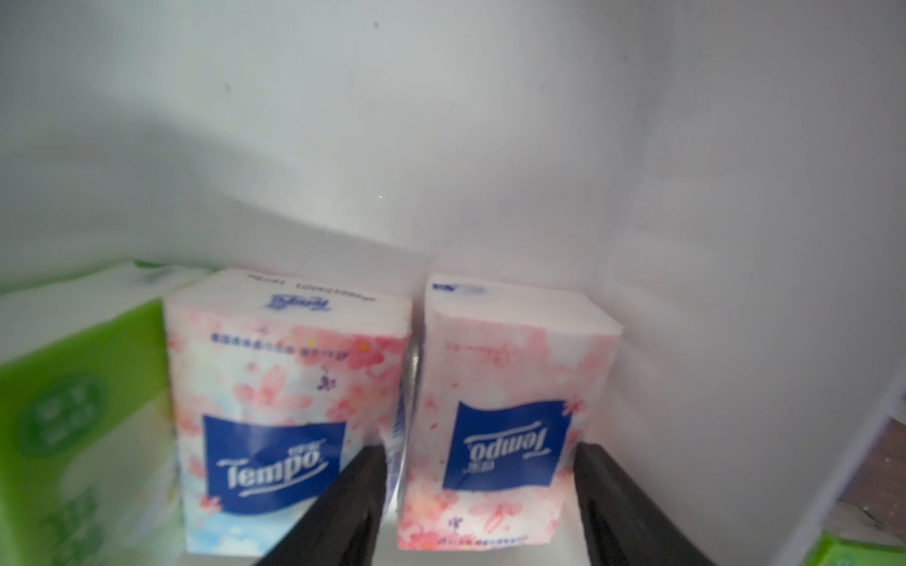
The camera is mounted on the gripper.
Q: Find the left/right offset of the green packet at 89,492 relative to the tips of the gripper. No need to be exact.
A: Close to 8 centimeters to the left.
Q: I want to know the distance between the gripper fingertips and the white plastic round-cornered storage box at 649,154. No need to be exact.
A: Close to 10 centimeters.
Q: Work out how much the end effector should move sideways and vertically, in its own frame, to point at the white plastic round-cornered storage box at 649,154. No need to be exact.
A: You'd move 5 centimeters to the right and 8 centimeters up.
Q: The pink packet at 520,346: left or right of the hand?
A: right
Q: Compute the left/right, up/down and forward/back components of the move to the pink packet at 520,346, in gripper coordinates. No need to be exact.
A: The TCP reaches the pink packet at 520,346 after a tool-frame translation of 1 centimeter to the right, 4 centimeters up and 1 centimeter forward.
